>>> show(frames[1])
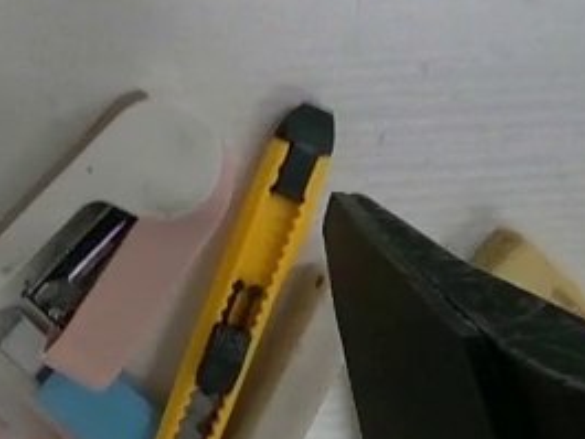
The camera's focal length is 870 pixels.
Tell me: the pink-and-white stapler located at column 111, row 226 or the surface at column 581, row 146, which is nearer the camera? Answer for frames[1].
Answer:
the pink-and-white stapler located at column 111, row 226
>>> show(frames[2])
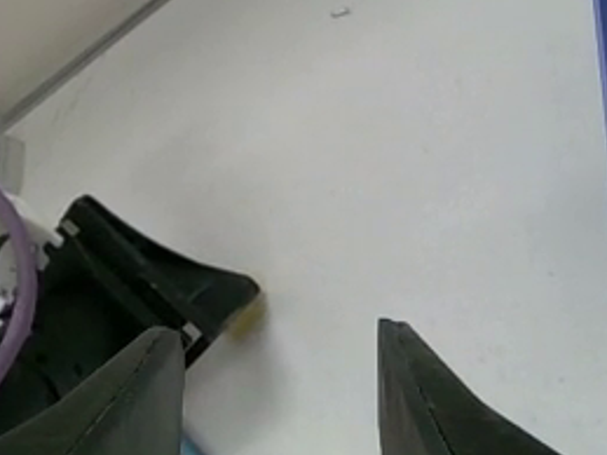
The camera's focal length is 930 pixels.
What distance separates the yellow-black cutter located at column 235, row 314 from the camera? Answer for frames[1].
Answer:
approx. 213 millimeters
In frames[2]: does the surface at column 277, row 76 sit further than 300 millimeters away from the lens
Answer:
yes
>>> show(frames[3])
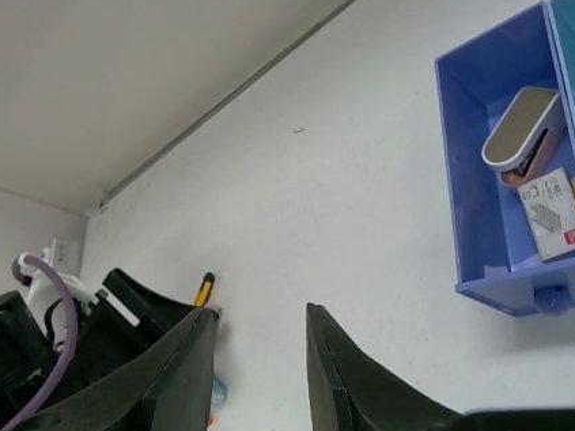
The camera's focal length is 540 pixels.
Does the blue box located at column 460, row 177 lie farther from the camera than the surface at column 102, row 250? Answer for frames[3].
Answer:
no
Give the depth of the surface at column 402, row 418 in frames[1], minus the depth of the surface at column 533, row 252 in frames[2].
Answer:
-303 millimeters
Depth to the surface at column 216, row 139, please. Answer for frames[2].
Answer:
approx. 623 millimeters
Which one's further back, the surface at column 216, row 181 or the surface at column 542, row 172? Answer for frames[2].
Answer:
the surface at column 216, row 181
